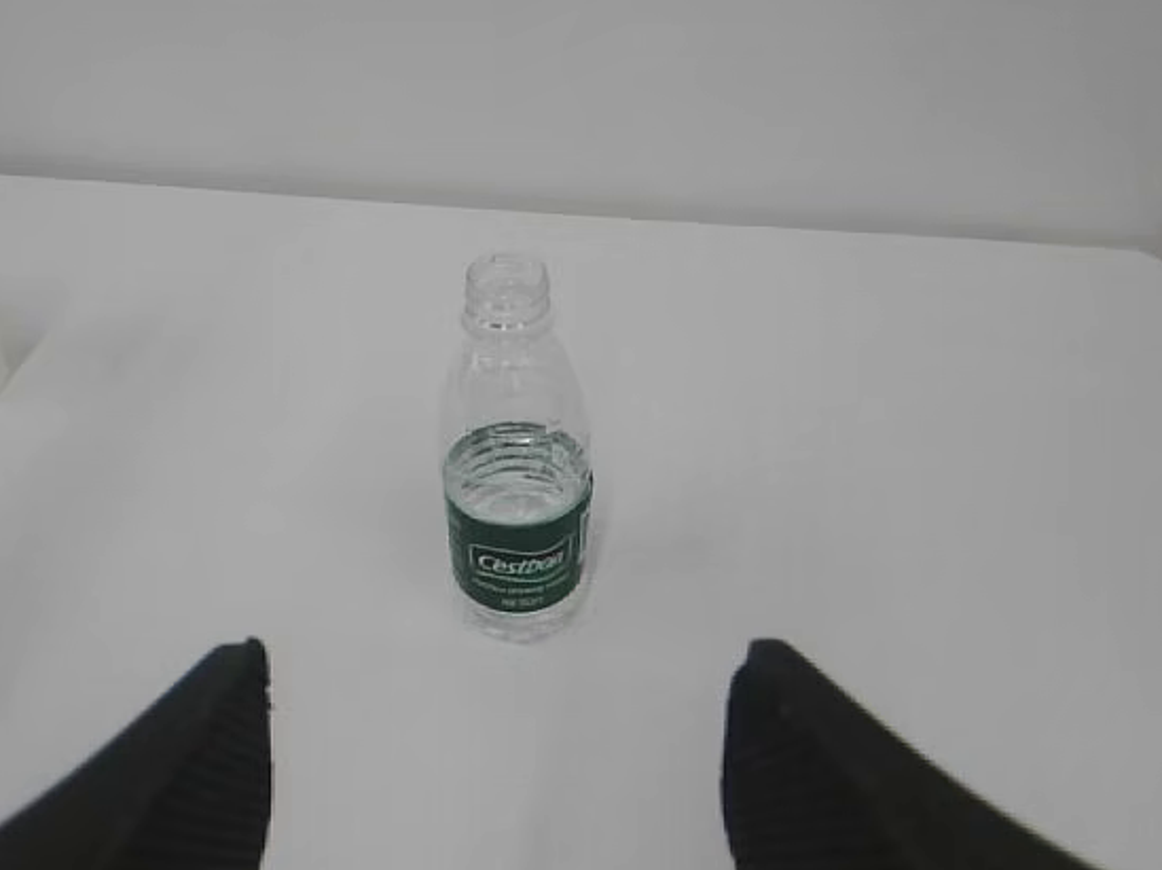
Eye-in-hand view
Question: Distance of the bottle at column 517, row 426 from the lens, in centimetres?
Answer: 38.1 cm

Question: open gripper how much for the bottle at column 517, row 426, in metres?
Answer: 0.057 m

